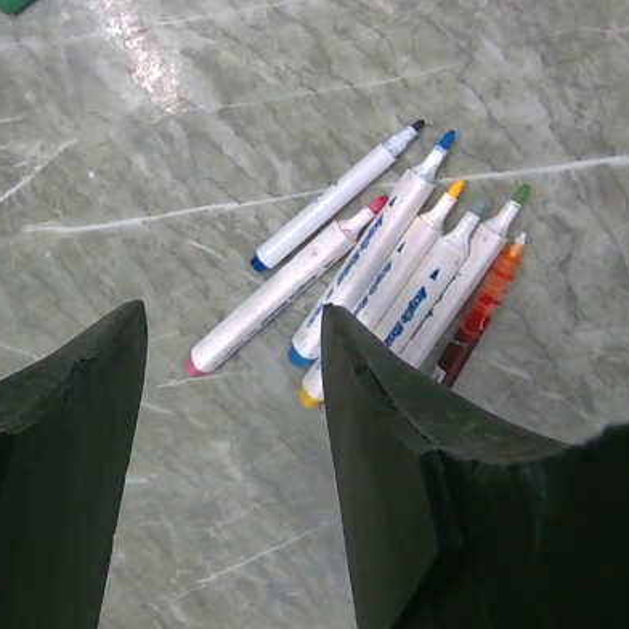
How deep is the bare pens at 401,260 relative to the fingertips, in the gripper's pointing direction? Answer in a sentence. I'd say 6.9 centimetres.
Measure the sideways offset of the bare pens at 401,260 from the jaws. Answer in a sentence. My estimate is 6.2 centimetres to the right.
